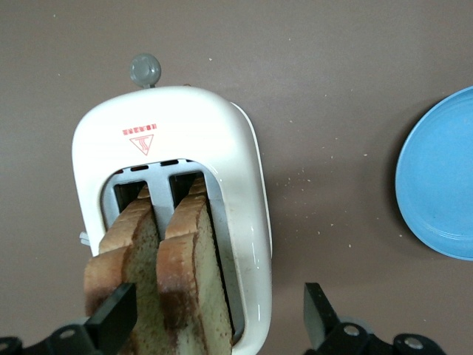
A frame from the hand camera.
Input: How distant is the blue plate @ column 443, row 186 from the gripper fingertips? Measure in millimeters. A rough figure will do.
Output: About 307 mm.
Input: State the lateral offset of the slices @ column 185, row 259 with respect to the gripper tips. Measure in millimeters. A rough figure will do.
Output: Left by 16 mm.
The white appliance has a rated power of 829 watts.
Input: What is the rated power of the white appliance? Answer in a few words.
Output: 829 watts
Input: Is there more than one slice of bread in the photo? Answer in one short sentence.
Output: Yes, there are two slices of bread.
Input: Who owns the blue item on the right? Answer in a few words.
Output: Can't tell from the photo.
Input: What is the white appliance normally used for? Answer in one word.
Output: Toasting
